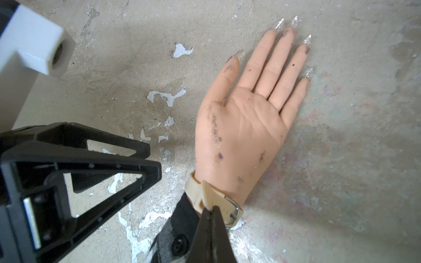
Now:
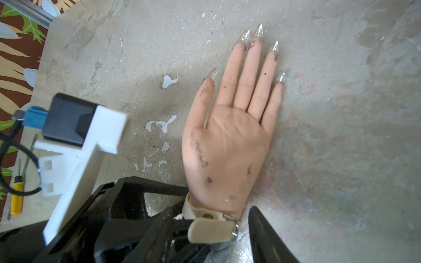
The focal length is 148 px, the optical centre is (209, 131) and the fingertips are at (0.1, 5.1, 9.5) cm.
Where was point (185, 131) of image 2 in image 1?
[203, 103]
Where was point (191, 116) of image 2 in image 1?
[212, 89]
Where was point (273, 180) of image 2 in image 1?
[283, 175]
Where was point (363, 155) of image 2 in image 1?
[375, 164]
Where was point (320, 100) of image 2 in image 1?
[343, 104]
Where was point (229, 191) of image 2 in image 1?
[238, 172]
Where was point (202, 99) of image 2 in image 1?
[225, 75]
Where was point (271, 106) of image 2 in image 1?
[294, 99]
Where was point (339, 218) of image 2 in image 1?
[341, 219]
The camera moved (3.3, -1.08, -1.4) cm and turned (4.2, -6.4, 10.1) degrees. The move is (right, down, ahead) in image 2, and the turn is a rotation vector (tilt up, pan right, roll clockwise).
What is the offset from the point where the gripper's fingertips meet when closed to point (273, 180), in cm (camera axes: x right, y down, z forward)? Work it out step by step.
Match in image 1: (283, 175)
Lens distortion: small
With the camera's turn undone = (283, 175) rotated by (-4.2, 6.4, -10.1) degrees = (315, 174)
Shift in x = 315 - 273 = 42 px
Pixels from centre = 315 - 209 = 106 px
Depth = (focal length × move right - pixels from centre × move ahead) / shift = (148 × 3.3 - 106 × (-1.4)) / 42 = (488.4 - (-148.4)) / 42 = 636.8 / 42 = 15.2 cm
Right of the camera ≈ 6.6 cm
Down from the camera ≈ 4.7 cm
From the fingertips = (right, down, depth) - fingertips = (6.6, 4.7, 15.2) - (0.1, 5.1, 9.5) = (6.5, -0.4, 5.7) cm
Between the fingers? no
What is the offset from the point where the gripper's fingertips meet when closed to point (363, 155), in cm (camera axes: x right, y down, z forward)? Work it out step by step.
Match in image 1: (375, 164)
Lens distortion: small
With the camera's turn undone = (375, 164) rotated by (-4.2, 6.4, -10.1) degrees = (426, 145)
Shift in x = 426 - 363 = 63 px
Pixels from centre = 426 - 209 = 217 px
Depth = (focal length × move right - pixels from centre × move ahead) / shift = (148 × 3.3 - 217 × (-1.4)) / 63 = (488.4 - (-303.8)) / 63 = 792.2 / 63 = 12.6 cm
Right of the camera = (x - centre x) × depth / focal length = (363 - 209) × 12.6 / 148 = 13.1 cm
Down from the camera = (y - centre y) × depth / focal length = (155 - 131) × 12.6 / 148 = 2.0 cm
From the fingertips = (right, down, depth) - fingertips = (13.1, 2.0, 12.6) - (0.1, 5.1, 9.5) = (13.0, -3.1, 3.1) cm
Between the fingers? no
